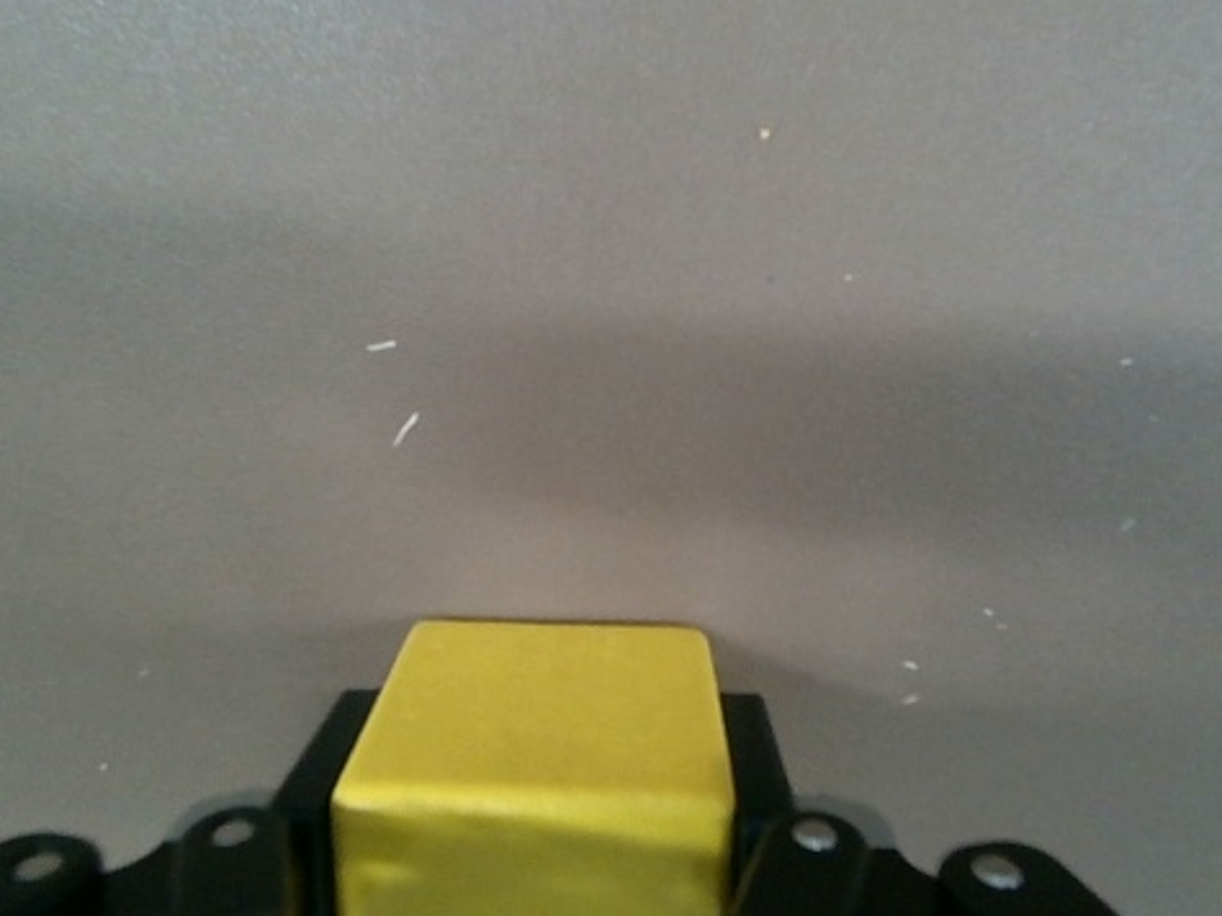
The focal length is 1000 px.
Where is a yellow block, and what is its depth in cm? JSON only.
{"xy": [533, 793], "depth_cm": 12.4}
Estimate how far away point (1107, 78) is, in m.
0.147
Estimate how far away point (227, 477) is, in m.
0.164
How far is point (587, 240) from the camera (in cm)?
15.4
